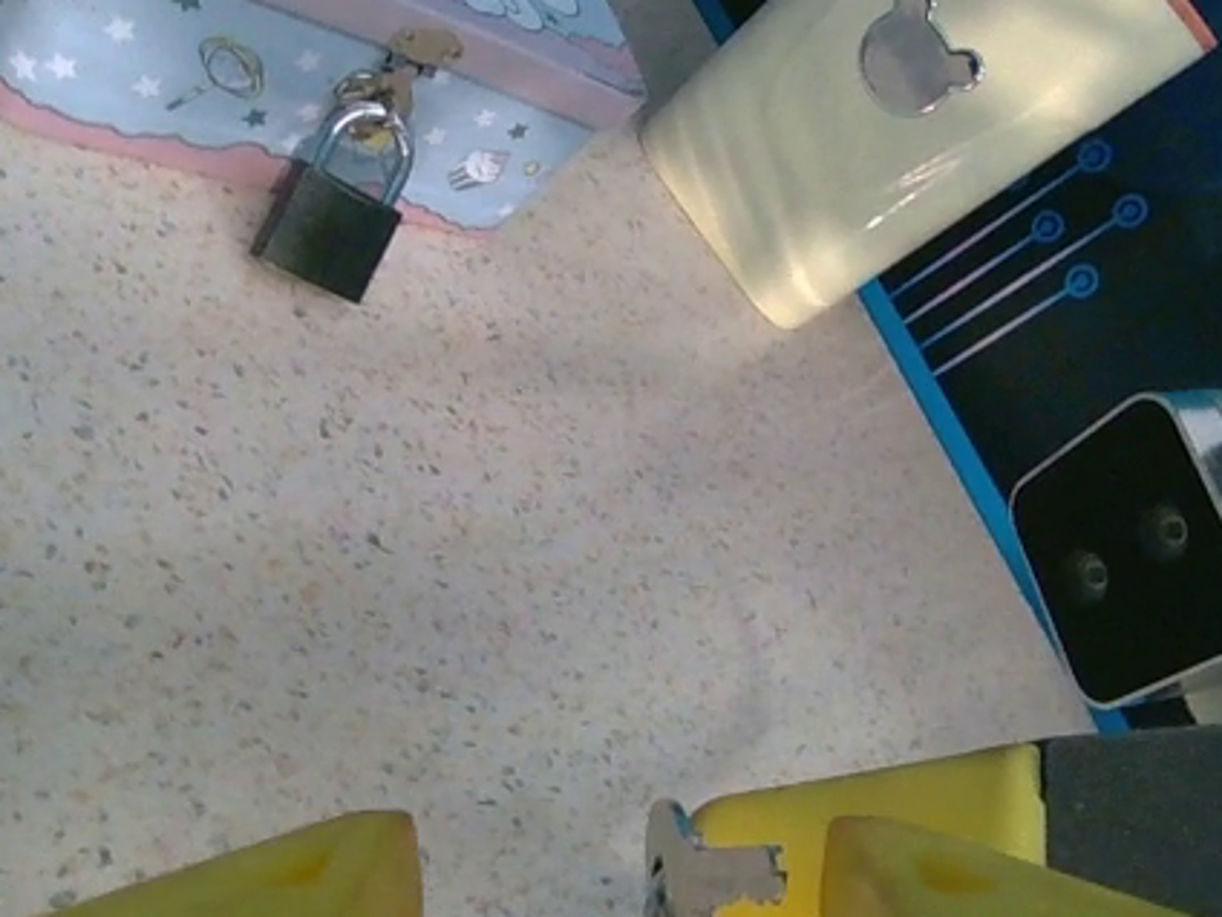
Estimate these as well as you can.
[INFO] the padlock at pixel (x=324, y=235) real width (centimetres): 2.8
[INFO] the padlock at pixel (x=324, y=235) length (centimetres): 4.9
